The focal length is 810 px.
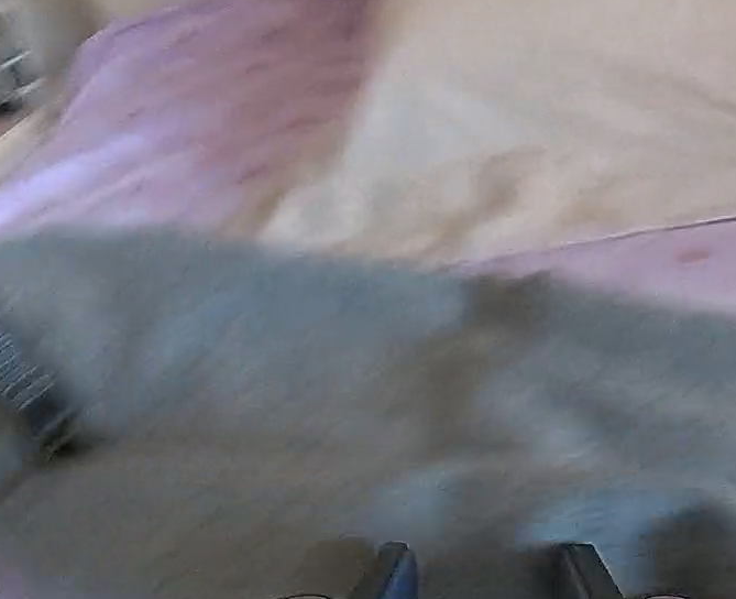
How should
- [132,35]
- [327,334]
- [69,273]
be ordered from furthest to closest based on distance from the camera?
[132,35] > [69,273] > [327,334]

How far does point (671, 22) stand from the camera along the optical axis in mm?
394

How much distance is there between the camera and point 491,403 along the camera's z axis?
0.284 metres

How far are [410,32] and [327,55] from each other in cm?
36.0

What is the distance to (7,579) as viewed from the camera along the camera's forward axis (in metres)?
0.266

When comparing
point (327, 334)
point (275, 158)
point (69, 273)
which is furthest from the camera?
point (275, 158)

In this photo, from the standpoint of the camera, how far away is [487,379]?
0.296 metres

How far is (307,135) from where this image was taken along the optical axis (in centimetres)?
59.3

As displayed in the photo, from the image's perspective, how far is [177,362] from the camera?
351 mm

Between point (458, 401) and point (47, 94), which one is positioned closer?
point (458, 401)

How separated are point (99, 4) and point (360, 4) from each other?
0.328 metres

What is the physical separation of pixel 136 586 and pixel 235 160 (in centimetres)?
39.3

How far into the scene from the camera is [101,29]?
0.908 metres

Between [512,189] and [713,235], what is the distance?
0.340 feet

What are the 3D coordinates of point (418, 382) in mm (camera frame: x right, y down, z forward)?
(19, 30, 305)

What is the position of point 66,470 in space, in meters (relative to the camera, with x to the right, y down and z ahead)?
(-0.119, 0.063, 0.304)

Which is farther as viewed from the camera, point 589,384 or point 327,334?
point 327,334

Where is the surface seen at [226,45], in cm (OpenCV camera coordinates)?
(-14.9, -25.8, 81.1)

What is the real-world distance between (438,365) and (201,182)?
12.43 inches

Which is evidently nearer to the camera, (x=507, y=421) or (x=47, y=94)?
(x=507, y=421)

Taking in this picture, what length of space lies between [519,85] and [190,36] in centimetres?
53.1

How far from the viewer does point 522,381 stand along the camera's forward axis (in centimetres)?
29.0

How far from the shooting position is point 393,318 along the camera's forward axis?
1.118 feet
